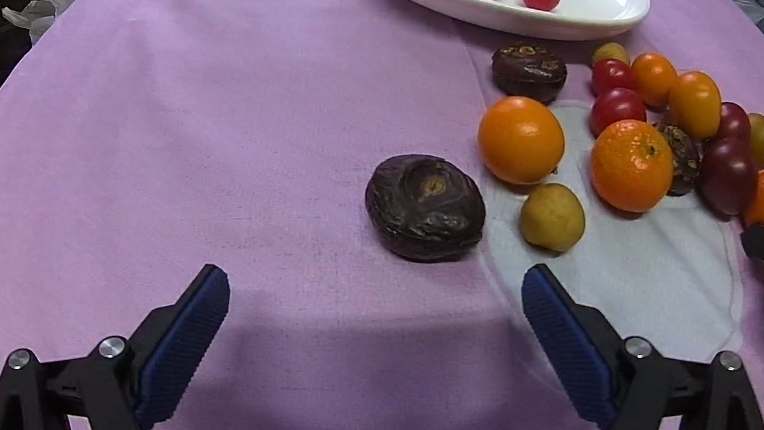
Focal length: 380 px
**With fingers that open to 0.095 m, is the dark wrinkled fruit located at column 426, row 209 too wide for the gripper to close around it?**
No.

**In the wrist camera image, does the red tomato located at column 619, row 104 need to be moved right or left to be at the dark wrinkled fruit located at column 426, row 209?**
Left.

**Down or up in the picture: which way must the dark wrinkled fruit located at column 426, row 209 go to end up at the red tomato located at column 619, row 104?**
Up.

